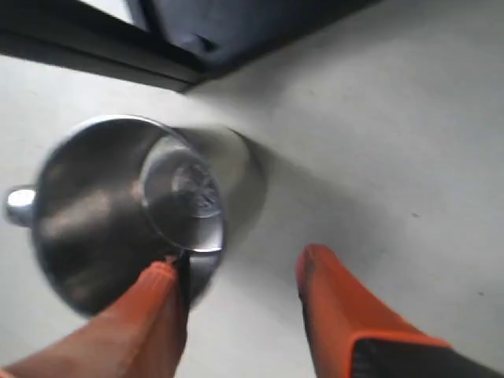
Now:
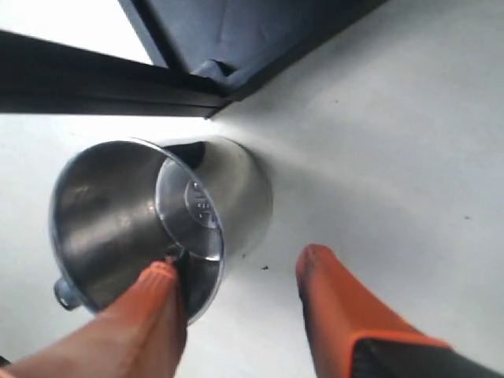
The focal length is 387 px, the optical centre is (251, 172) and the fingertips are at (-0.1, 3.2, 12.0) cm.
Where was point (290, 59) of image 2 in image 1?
[271, 46]
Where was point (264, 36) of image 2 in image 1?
[252, 21]
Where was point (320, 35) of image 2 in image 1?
[305, 25]
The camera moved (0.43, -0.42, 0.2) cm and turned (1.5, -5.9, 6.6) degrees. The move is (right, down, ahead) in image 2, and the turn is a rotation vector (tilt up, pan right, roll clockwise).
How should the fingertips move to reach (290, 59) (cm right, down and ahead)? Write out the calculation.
Same point in image 1: (271, 46)
Lens distortion: small
Corrected for the turn = (271, 46) rotated by (-1.5, 5.9, -6.6) degrees = (297, 52)
Parallax in x = 297 - 290 = 7 px, too small to triangulate
Estimated depth: about 19.0 cm
Right of the camera = (x - centre x) * depth / focal length = (290 - 251) * 19.0 / 387 = 1.9 cm
Down from the camera = (y - centre y) * depth / focal length = (59 - 172) * 19.0 / 387 = -5.5 cm
Offset = (right, down, depth) - fingertips = (1.9, -5.5, 19.0) - (-0.1, 3.2, 12.0) = (2.0, -8.7, 7.0) cm
Between the fingers? no
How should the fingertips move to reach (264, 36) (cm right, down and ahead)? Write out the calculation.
Same point in image 1: (252, 21)
Lens distortion: small, but the parallax is too slight for a reliable depth
Estimated depth: about 18.7 cm
Right of the camera = (x - centre x) * depth / focal length = (264 - 251) * 18.7 / 387 = 0.6 cm
Down from the camera = (y - centre y) * depth / focal length = (36 - 172) * 18.7 / 387 = -6.6 cm
Offset = (right, down, depth) - fingertips = (0.6, -6.6, 18.7) - (-0.1, 3.2, 12.0) = (0.7, -9.8, 6.7) cm
Between the fingers? no
